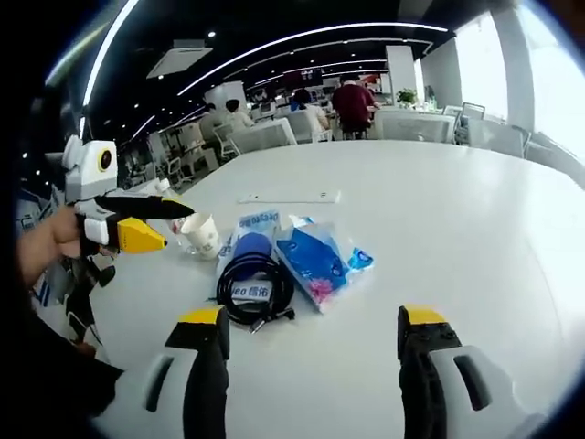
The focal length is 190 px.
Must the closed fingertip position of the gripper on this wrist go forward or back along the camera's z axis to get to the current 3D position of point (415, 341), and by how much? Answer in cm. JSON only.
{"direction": "back", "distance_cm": 5.3}

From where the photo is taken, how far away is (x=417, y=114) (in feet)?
2.567

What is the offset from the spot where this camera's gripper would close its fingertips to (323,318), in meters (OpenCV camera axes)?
(0.009, 0.077, 0.113)

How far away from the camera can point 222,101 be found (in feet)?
12.437

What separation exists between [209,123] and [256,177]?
3.398 metres

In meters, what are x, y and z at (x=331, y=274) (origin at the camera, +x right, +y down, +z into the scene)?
(0.031, 0.071, 0.251)

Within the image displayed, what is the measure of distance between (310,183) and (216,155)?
355.8cm

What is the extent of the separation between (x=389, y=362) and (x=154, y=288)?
18.77 inches

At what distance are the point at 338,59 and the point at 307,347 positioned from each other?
5.705 m

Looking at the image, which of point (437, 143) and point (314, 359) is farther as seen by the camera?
point (437, 143)

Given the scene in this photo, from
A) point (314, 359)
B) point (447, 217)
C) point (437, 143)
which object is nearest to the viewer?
point (314, 359)

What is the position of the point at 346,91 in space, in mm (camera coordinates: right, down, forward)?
(573, -1929, 2335)

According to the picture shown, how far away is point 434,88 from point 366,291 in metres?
5.080

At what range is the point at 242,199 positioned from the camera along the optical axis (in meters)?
0.581

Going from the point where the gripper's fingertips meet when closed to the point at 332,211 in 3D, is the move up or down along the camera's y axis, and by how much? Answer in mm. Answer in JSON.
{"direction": "up", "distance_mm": 79}

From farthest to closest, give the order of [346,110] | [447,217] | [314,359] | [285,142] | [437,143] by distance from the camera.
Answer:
1. [346,110]
2. [285,142]
3. [437,143]
4. [447,217]
5. [314,359]

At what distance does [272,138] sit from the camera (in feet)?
3.721

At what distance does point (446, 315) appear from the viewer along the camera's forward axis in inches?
7.67

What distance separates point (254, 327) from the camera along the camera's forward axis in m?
0.234

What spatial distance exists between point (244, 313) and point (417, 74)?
5.349 m

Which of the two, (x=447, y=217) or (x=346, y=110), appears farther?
(x=346, y=110)

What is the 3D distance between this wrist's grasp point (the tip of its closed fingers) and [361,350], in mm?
134

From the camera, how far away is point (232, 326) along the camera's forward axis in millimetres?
244

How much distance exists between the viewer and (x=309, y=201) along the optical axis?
19.52 inches

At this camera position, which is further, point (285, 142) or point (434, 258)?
point (285, 142)

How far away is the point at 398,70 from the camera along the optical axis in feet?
10.542

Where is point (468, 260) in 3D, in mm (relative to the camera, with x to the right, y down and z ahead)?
(286, 68, 251)
